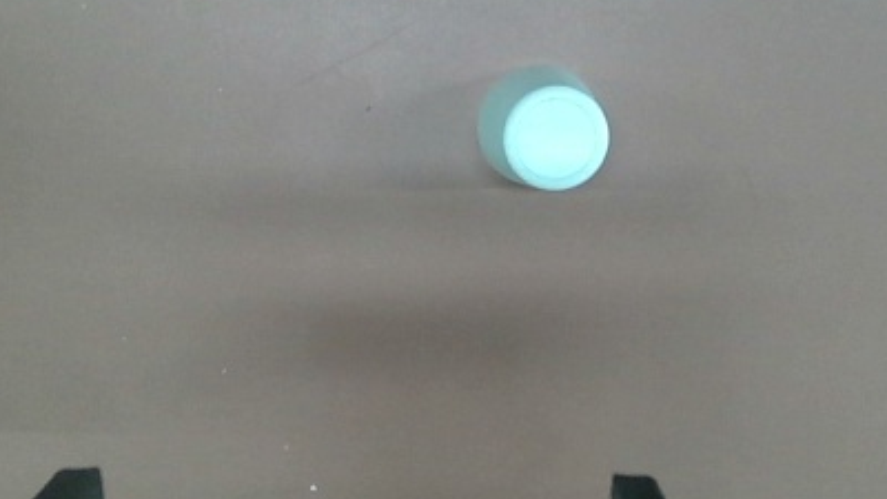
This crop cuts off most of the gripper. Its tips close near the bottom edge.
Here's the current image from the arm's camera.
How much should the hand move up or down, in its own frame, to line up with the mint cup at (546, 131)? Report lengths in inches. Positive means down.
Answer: -2
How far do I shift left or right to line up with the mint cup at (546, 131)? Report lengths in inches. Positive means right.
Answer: 3
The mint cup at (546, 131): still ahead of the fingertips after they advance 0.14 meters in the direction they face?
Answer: yes
